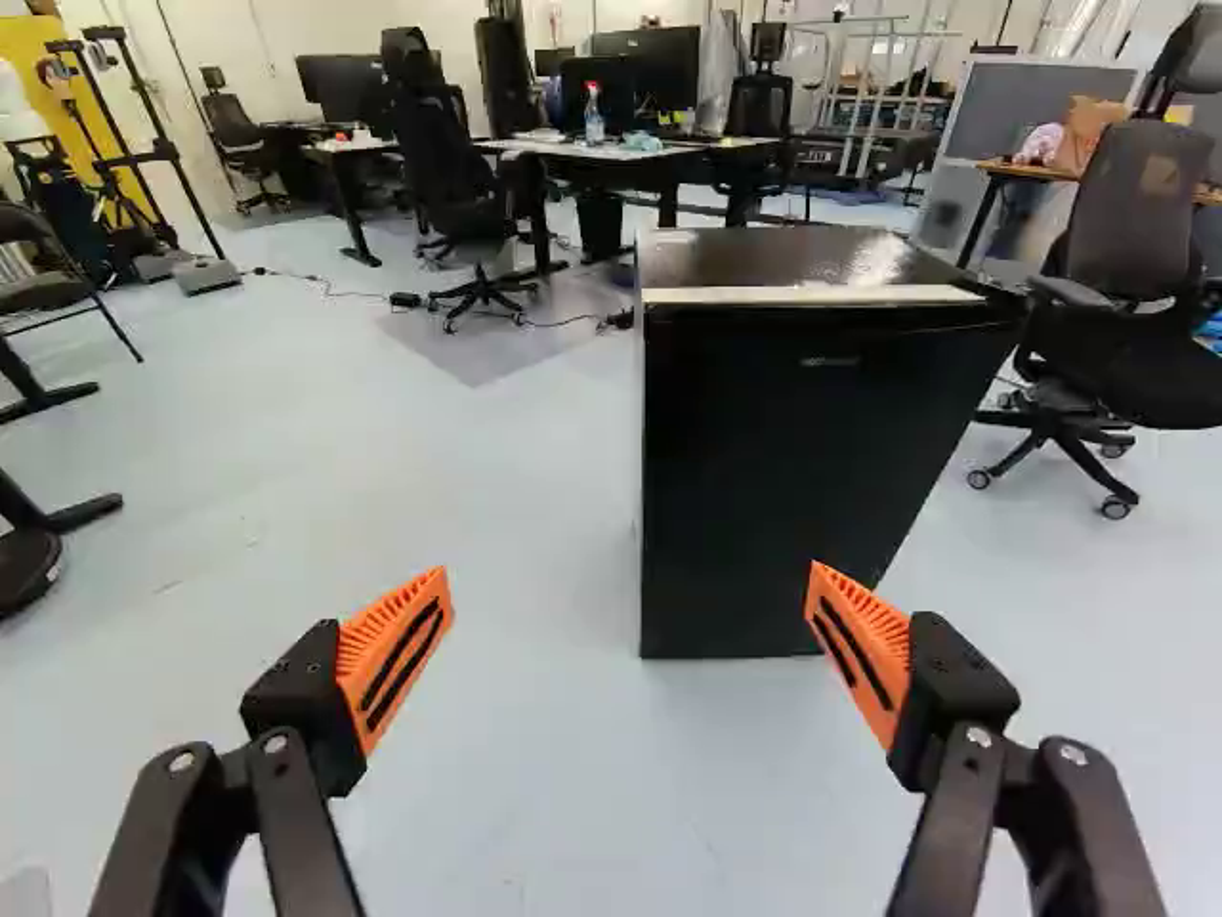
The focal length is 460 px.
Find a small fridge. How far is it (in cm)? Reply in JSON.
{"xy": [804, 459], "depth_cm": 67.1}
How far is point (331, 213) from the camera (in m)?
4.917
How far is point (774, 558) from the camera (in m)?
0.816
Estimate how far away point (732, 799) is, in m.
0.822
